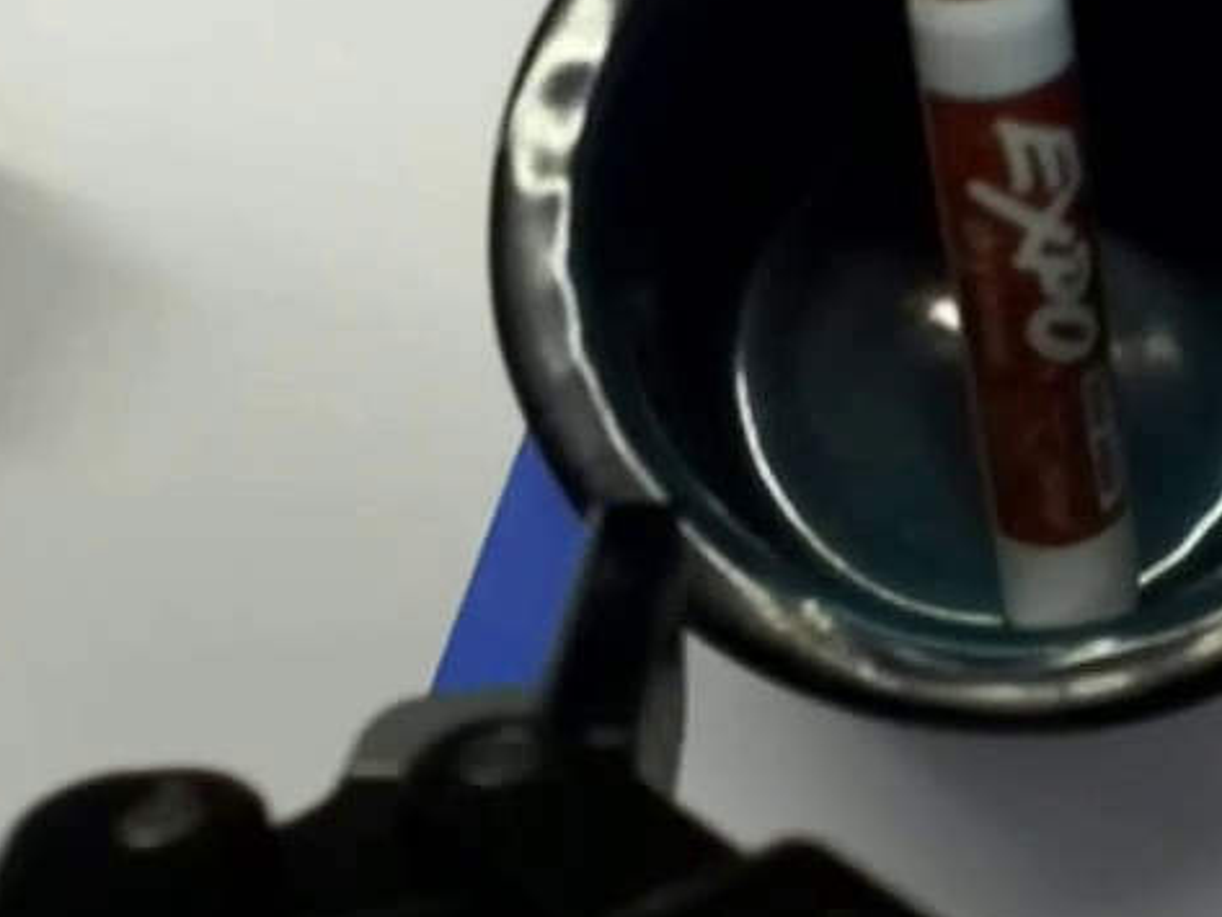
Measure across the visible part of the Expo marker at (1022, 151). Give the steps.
Physical size ≈ 1.7 cm
Edge pixels: (927, 165), (1081, 144)
Size in the image = √((1081 - 927)² + (165 - 144)²) = 155 px
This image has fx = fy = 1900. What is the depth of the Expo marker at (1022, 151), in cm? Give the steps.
Depth = focal length · physical size / size in the image = 1900 · 1.7 / 155 = 20.8 cm
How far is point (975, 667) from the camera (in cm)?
18.4
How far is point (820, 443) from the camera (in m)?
0.259
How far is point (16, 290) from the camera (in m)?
0.298
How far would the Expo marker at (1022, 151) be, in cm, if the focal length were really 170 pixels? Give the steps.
Depth = focal length · physical size / size in the image = 170 · 1.7 / 155 = 1.9 cm
